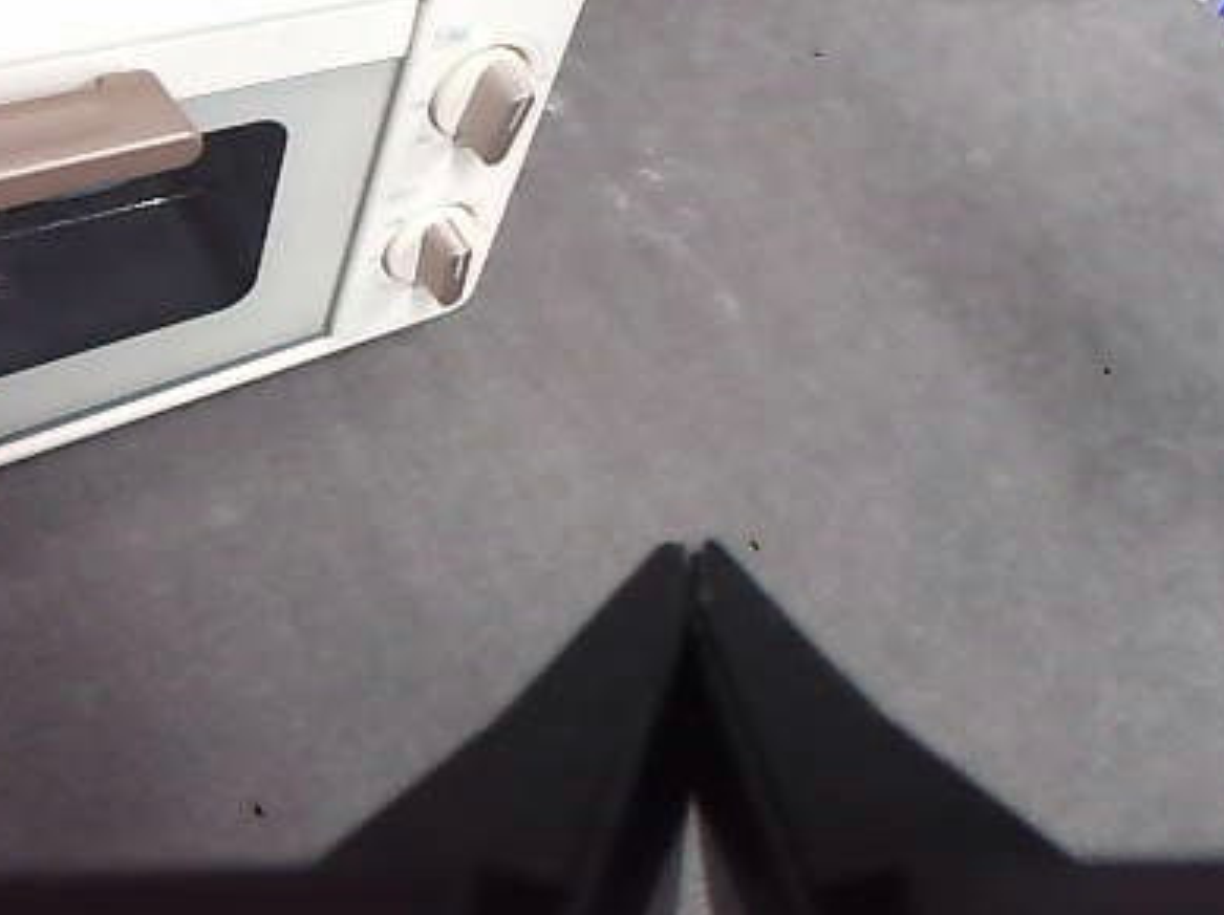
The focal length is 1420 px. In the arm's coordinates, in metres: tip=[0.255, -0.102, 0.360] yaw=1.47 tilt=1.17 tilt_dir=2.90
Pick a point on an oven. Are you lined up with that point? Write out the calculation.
Oven: pixel (39, 17)
Where the gripper would land, going straight down: below the picture
Offset right in the picture ≈ -0.121 m
Offset up in the picture ≈ 0.220 m
Picture right, in the arm's axes = (cos(yaw), sin(yaw)) = (cos(1.47), sin(1.47)) = (0.101, 0.995)
Picture up, in the arm's axes = (-sin(yaw), cos(yaw)) = (-0.995, 0.101)
Move = offset right · picture right + offset up · picture up = -0.121 · (0.101, 0.995) + 0.220 · (-0.995, 0.101) = (-0.231, -0.098) m
New position = tip + move = (0.255, -0.102) + (-0.231, -0.098) = (0.024, -0.200) m
Distance to move = √((-0.231)² + (-0.098)²) = 0.251 m
Lined up (within 0.02 m)? 0.251 ≥ 0.02, so no
